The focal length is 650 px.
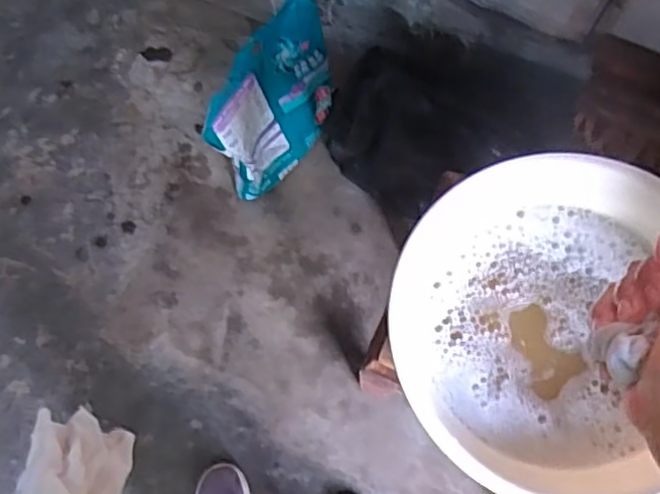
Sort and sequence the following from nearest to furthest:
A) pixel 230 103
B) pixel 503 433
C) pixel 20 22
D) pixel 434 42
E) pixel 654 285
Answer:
pixel 654 285 → pixel 503 433 → pixel 230 103 → pixel 434 42 → pixel 20 22

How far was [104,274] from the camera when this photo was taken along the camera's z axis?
4.248 ft

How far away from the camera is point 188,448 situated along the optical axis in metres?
1.200

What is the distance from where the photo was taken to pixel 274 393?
1213 mm

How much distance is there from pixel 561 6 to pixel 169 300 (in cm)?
85.3

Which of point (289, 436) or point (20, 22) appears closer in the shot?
point (289, 436)

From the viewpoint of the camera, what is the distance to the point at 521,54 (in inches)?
44.53

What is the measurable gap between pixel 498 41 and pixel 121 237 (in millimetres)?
805

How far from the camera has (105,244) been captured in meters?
1.309

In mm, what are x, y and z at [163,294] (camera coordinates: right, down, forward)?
(-327, 93, 1272)

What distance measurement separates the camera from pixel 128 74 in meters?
1.401

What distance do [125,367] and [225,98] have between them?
1.877 feet

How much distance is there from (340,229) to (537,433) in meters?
0.725

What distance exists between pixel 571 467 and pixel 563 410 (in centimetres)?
5.4

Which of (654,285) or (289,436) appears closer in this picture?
(654,285)

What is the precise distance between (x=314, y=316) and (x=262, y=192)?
265 millimetres

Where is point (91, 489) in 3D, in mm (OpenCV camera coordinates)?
(-143, 145, 387)

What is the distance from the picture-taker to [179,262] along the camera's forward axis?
1263mm

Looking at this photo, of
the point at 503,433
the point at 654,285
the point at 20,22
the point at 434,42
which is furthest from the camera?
the point at 20,22

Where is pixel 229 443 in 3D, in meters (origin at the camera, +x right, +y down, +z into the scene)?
(-0.187, 0.363, 1.203)

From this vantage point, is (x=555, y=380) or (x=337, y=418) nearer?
(x=555, y=380)

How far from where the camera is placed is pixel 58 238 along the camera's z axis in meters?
1.322

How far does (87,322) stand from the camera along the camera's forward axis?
1.281m
